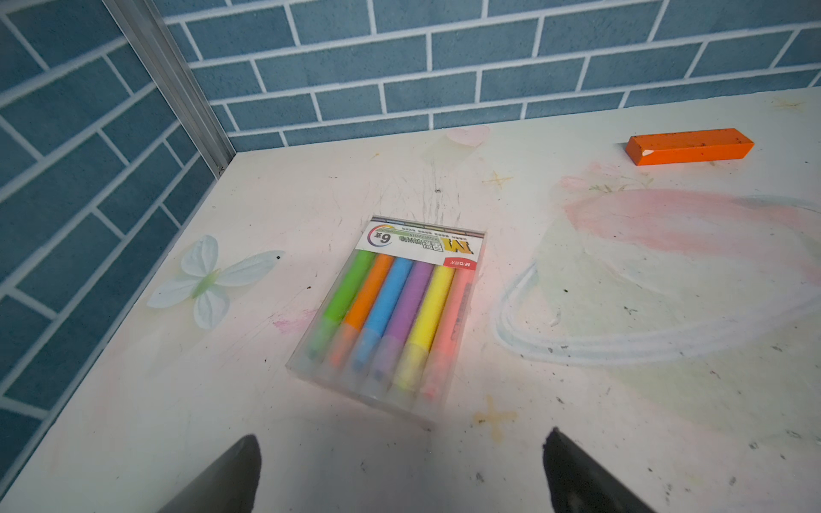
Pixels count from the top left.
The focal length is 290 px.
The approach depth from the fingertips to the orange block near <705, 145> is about 22.0 cm.
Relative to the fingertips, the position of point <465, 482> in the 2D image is lower.
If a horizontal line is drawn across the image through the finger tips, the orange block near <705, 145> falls above it.
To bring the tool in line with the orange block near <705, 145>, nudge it right.
